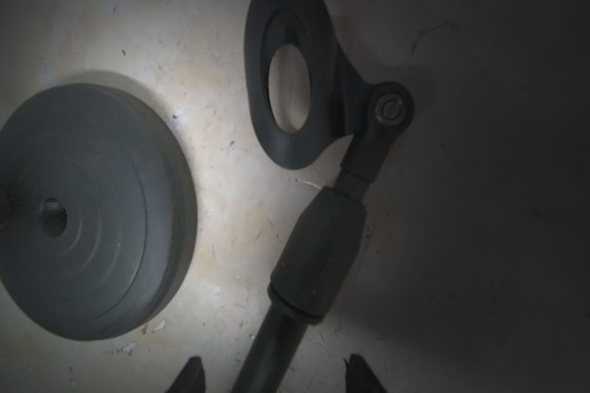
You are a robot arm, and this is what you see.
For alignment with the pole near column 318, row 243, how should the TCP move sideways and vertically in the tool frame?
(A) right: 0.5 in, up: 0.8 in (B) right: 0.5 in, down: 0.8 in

A

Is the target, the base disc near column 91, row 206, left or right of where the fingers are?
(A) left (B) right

A

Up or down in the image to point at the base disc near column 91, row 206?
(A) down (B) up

B

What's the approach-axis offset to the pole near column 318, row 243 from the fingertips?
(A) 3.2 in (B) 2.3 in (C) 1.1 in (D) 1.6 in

C

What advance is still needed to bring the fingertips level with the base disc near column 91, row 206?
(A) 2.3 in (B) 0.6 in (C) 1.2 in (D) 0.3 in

A

